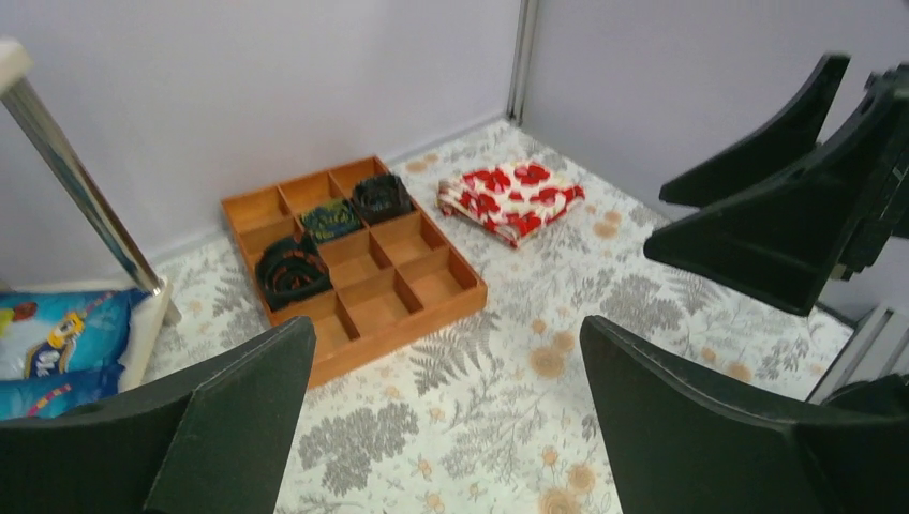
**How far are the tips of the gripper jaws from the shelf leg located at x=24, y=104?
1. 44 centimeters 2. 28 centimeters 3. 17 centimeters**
1

